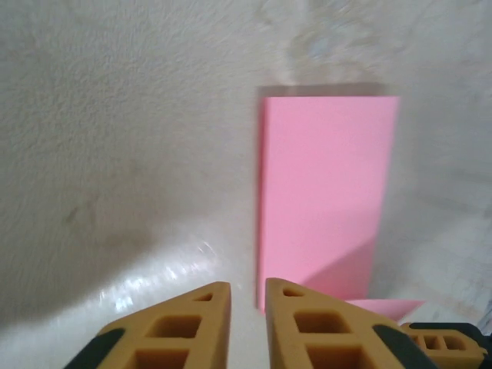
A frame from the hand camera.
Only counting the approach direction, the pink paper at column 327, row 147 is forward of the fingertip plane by 7 cm.
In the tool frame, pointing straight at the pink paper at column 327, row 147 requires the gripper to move up.
